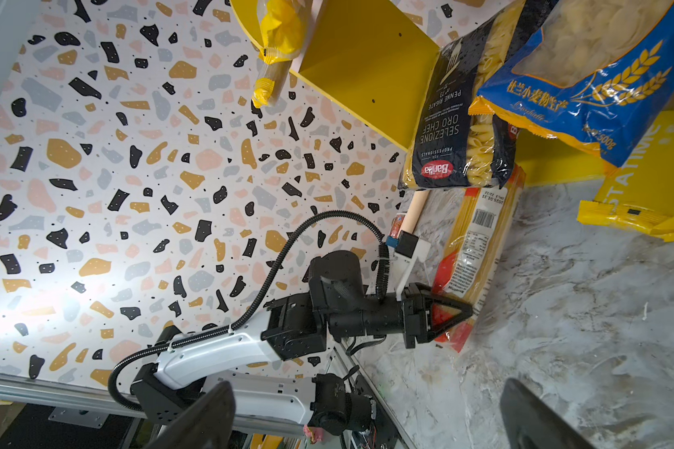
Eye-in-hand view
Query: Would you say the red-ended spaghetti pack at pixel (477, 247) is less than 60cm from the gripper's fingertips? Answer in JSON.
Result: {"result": true}
